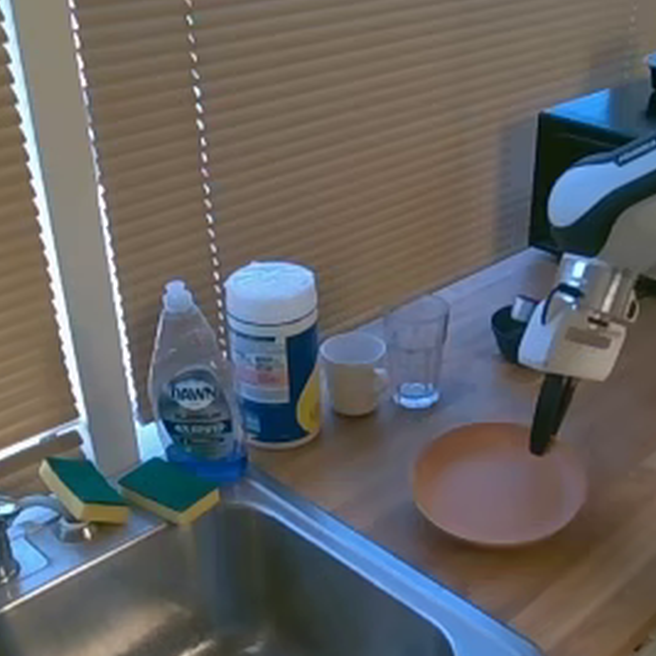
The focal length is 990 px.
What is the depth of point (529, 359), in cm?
104.8
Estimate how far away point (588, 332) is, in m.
1.11
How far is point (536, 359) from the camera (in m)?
1.04
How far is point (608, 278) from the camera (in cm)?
107.3
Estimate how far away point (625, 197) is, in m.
0.92
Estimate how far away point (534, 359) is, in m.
1.04
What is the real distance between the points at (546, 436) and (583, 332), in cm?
12.5
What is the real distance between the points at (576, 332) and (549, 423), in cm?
11.0
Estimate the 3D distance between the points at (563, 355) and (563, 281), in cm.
8.4
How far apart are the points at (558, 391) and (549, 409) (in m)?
0.02
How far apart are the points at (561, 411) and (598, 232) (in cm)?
25.4
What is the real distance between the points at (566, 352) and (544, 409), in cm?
8.1
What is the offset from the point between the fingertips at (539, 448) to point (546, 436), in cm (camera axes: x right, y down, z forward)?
0.5, -1.5, -1.6
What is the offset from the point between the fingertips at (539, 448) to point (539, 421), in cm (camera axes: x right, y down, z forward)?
-0.2, -3.2, -1.2
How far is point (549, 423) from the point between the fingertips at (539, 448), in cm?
3.6
